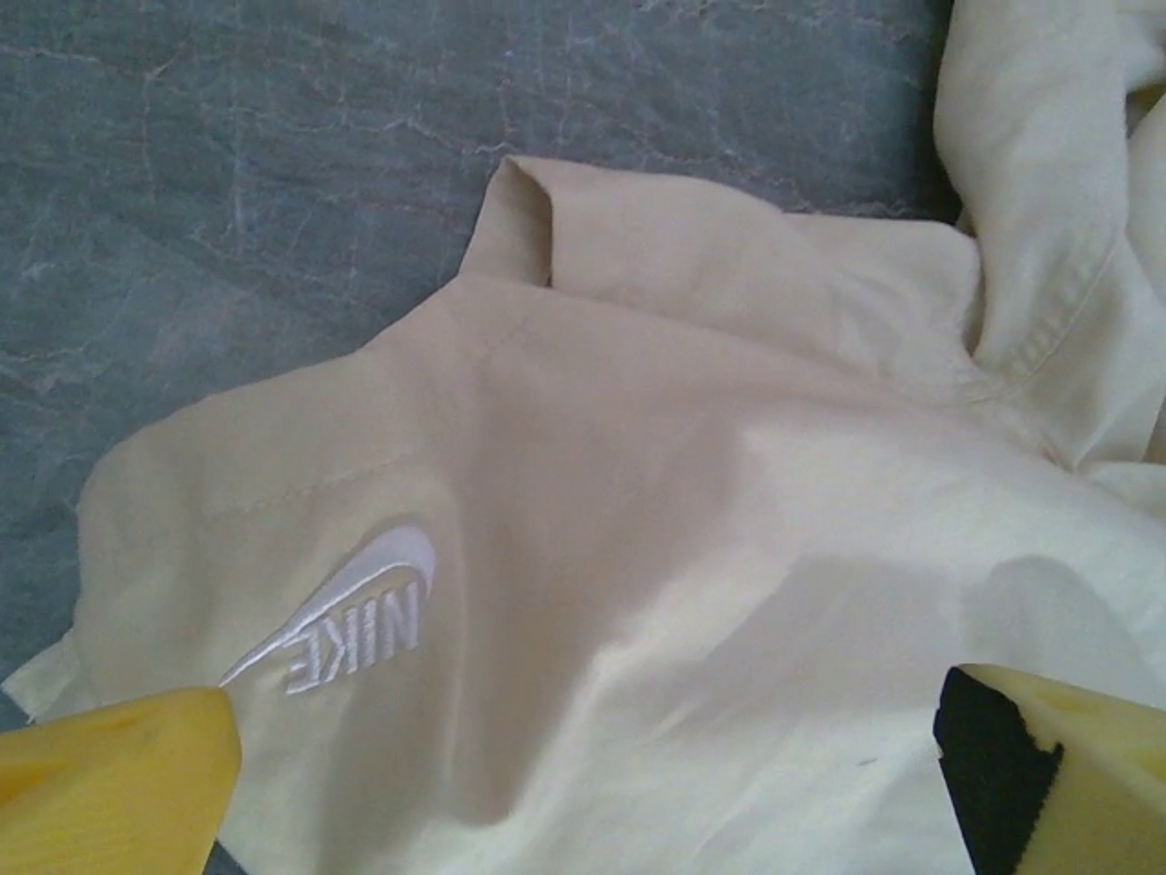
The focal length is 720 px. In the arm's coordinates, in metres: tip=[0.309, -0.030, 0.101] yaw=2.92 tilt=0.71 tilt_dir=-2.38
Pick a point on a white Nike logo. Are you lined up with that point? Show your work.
White Nike logo: pixel (347, 611)
Going straight down, the gripper lands at: (450, 636)
Offset right in the image ≈ -0.021 m
Offset up in the image ≈ 0.007 m
Image right, in the arm's axes = (cos(yaw), sin(yaw)) = (cos(2.92), sin(2.92)) = (-0.976, 0.220)
Image up, in the arm's axes = (-sin(yaw), cos(yaw)) = (-0.220, -0.976)
Move = offset right × image right + offset up × image up = -0.021 × (-0.976, 0.220) + 0.007 × (-0.220, -0.976) = (0.019, -0.011) m
Target = tip + move = (0.309, -0.030) + (0.019, -0.011) = (0.328, -0.041) m
Distance to move = √(0.019² + (-0.011)²) = 0.022 m
Lined up (within 0.02 m)? 0.022 ≥ 0.02, so no
